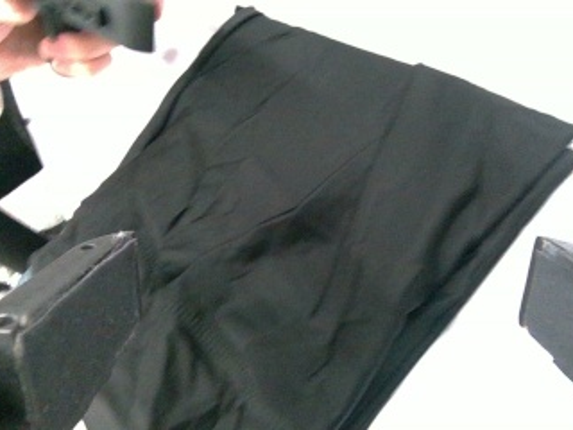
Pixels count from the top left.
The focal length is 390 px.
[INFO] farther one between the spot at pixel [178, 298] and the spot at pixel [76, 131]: the spot at pixel [76, 131]
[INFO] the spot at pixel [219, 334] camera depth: 17.4 cm
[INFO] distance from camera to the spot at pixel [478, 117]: 15.8 cm
